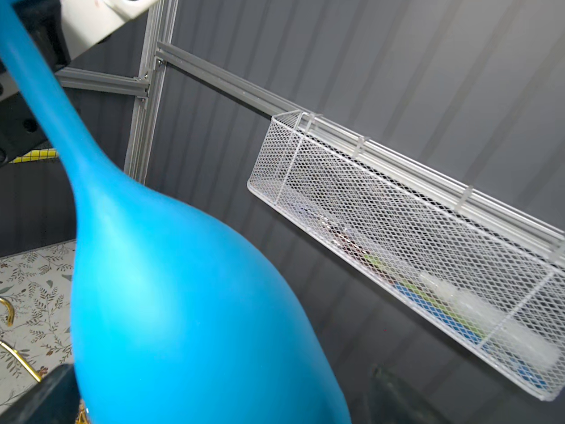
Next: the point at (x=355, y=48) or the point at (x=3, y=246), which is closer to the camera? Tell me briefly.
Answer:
The point at (x=355, y=48) is in front.
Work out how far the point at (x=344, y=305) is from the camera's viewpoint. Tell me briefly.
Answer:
The depth is 560mm.
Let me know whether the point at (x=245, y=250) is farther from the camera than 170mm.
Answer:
no
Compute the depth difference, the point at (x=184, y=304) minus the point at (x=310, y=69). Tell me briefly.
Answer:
-450mm.
